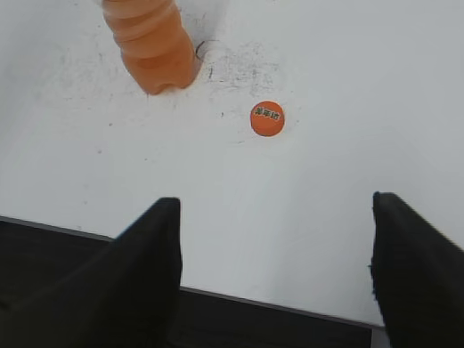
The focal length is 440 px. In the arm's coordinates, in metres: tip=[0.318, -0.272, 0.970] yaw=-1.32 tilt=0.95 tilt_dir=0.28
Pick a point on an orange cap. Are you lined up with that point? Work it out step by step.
Orange cap: at (266, 117)
Spot straight below the gripper: (287, 323)
Error right in the picture: about -0.013 m
Error up in the picture: about 0.156 m
Picture right, in the arm's axes = (cos(yaw), sin(yaw)) = (cos(-1.32), sin(-1.32)) = (0.248, -0.969)
Picture up, in the arm's axes = (-sin(yaw), cos(yaw)) = (0.969, 0.248)
Move = error right * picture right + error up * picture up = -0.013 * (0.248, -0.969) + 0.156 * (0.969, 0.248) = (0.148, 0.051) m
Goal = tip + move = (0.318, -0.272) + (0.148, 0.051) = (0.466, -0.221) m
Distance to move = sqrt(0.148^2 + 0.051^2) = 0.157 m
Lined up (within 0.02 m)? 0.157 >= 0.02, so no
